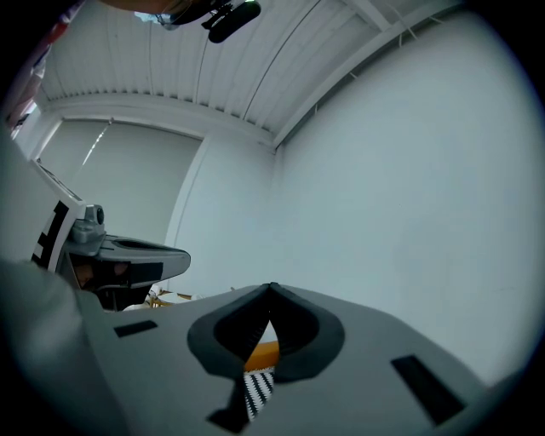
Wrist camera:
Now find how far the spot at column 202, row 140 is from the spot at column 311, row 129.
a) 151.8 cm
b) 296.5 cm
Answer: a)
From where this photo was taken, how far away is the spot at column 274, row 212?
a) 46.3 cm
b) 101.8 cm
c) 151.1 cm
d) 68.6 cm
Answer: c)
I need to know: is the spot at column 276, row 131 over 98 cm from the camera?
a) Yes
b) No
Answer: a)
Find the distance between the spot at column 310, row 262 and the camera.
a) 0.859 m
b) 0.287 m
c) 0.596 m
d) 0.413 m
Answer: a)
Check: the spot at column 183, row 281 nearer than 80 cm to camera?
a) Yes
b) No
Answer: b)
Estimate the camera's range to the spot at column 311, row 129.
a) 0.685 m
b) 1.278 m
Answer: b)
